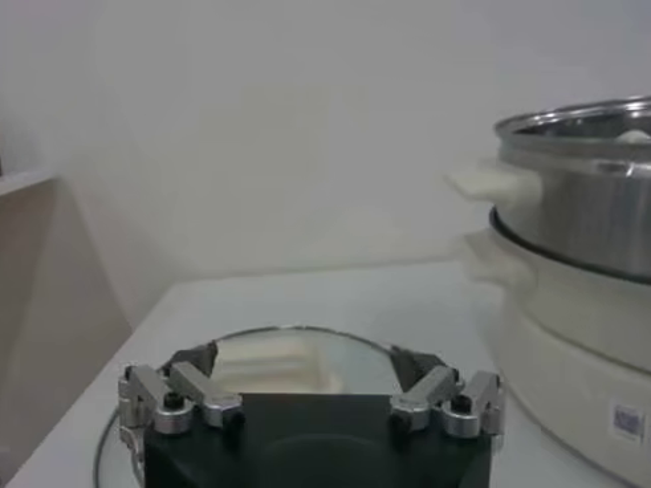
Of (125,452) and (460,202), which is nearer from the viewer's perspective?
(125,452)

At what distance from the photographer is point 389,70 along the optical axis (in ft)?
1.937

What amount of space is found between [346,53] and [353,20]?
4.0 cm

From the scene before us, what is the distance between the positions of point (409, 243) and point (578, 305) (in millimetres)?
389

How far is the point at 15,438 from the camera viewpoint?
839 millimetres

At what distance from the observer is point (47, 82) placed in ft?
1.997

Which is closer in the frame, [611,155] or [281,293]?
[611,155]

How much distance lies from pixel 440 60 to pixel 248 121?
0.271 metres

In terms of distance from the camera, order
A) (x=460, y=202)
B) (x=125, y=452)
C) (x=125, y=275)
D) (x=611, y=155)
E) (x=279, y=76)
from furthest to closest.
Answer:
1. (x=125, y=275)
2. (x=460, y=202)
3. (x=279, y=76)
4. (x=125, y=452)
5. (x=611, y=155)

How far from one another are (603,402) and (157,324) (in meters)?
0.496

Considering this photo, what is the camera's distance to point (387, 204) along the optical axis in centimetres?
64.9

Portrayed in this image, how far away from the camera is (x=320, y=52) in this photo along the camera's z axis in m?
0.585

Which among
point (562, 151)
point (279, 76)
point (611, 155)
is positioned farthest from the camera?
point (279, 76)

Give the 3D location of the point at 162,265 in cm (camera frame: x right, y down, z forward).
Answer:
(-26.9, 3.6, 69.6)

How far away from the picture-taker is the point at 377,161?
0.629 metres

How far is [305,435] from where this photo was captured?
139 millimetres

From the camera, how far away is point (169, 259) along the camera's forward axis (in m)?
0.692

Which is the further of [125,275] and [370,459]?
[125,275]

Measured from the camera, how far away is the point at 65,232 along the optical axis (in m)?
0.685

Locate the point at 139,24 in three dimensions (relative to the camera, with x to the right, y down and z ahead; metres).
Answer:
(-0.257, -0.303, 0.580)

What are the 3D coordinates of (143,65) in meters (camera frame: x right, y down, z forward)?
(-0.258, -0.253, 0.597)

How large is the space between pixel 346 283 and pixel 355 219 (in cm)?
9.9

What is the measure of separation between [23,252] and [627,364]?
81.8cm
